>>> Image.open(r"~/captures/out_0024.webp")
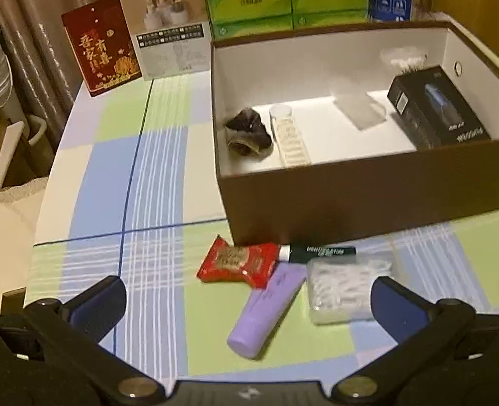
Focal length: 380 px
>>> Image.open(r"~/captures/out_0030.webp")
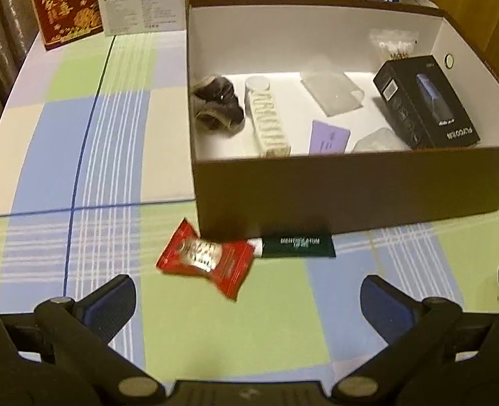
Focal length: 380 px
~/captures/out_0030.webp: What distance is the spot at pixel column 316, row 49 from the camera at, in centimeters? 44.3 centimetres.
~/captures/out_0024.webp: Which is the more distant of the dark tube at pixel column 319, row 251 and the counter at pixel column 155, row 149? The counter.
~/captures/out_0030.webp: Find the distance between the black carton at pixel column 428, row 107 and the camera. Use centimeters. 37.3 centimetres.
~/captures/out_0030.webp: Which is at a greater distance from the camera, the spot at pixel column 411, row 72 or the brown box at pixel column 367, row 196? The spot at pixel column 411, row 72.
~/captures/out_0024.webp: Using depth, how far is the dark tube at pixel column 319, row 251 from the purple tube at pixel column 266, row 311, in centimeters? 8.4 centimetres.
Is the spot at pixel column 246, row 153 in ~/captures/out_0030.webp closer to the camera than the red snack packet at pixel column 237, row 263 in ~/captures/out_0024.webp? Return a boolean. False
